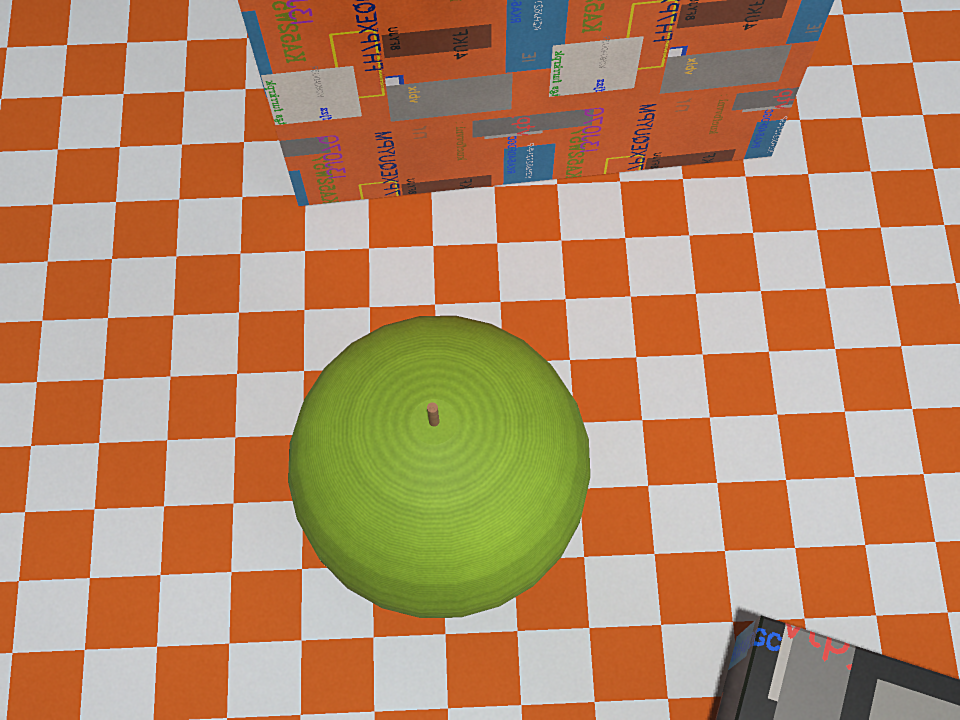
I want the one farther from the camera, the spot at 482,522 or the spot at 194,79.
=> spot at 194,79
From the camera's point of view, is the spot at 432,437 or the spot at 609,262 farther away?
=> spot at 609,262
Let me know the depth of the spot at 867,553. In mm, please. Digits only.
=> 363
What's the straight distance from the spot at 432,437 over to the spot at 194,79, in mm? Digits only.
=> 185
Estimate the real-world distance between the spot at 867,553 and the spot at 361,386. In mm, please. Digits only.
=> 157
Can you tell how far the spot at 629,53 is from the camera, in mm? Digits only.
=> 346
